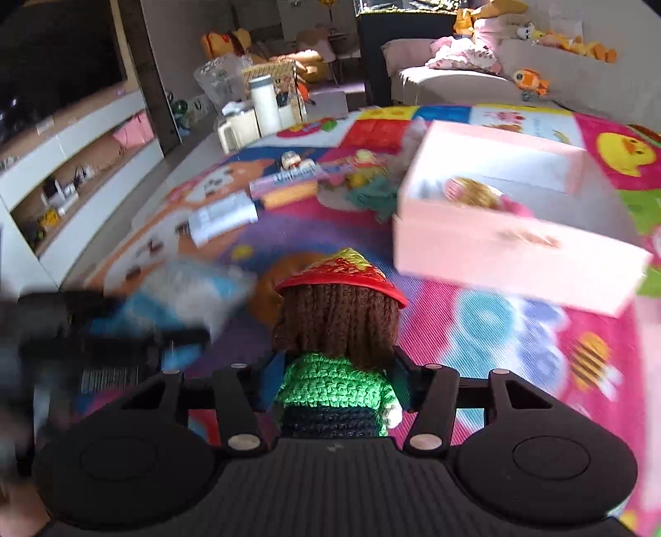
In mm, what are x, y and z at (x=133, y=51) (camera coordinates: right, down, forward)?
(-1794, -2018, 1710)

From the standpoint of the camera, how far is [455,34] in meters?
1.569

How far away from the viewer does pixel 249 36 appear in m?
2.052

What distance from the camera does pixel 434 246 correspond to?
213mm

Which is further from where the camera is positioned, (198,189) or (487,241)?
(198,189)

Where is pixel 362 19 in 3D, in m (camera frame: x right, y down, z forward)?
(0.206, -1.934, 1.679)

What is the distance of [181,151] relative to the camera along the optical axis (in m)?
2.414

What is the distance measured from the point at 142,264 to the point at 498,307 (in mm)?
356

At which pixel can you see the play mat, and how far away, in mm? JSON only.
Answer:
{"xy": [475, 331], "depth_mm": 195}

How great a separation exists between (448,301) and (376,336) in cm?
11.6

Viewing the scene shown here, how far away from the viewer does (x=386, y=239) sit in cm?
27.6

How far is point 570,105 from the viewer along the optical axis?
88.1 centimetres

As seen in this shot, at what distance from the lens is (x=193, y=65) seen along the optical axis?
9.281 ft

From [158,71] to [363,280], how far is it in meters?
3.326

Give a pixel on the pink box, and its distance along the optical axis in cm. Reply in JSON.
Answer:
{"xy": [517, 244], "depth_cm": 18.3}

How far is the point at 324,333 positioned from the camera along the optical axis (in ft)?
0.410

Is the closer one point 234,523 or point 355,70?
point 234,523

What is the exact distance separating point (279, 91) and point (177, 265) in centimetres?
90.9

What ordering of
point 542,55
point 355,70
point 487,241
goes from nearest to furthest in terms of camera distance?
point 487,241, point 542,55, point 355,70
